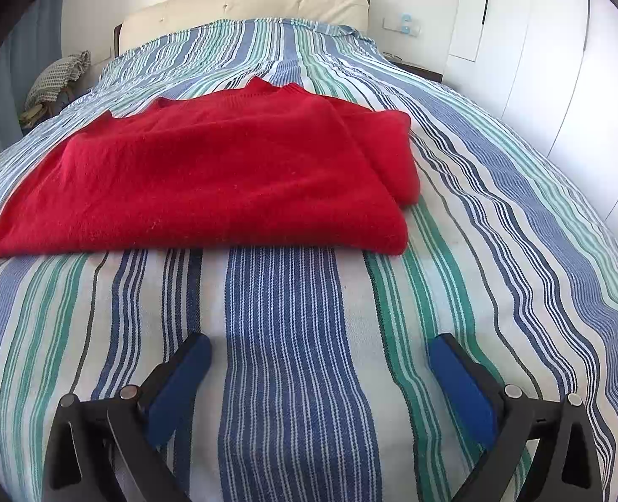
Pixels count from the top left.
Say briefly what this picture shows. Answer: A gripper is positioned over a striped bed with a red piece of clothing lying on it.
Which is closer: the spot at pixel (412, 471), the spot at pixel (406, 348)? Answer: The spot at pixel (412, 471)
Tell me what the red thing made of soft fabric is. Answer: It is a folded piece of clothing that looks like a sweater.
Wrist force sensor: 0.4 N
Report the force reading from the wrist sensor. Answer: It reads 0.4 N.
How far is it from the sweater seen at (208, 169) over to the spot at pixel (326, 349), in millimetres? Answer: About 109 millimetres
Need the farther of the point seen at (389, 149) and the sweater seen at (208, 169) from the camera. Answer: The point seen at (389, 149)
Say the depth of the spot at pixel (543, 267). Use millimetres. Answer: About 112 millimetres
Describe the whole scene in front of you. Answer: A red garment lies loosely folded on a bed with a striped cover in blue, green and white. The two gripper fingers with blue pads reach in from the bottom of the view. Behind the bed are a pale wall, a patterned cushion on the left and white cabinet-like panels on the right.
